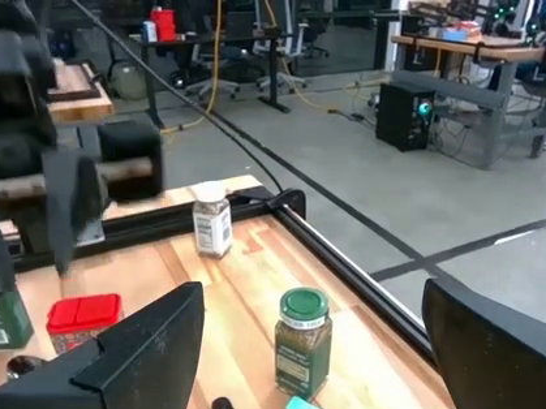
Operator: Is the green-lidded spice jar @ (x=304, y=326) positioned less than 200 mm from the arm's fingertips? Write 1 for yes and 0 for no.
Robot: 0
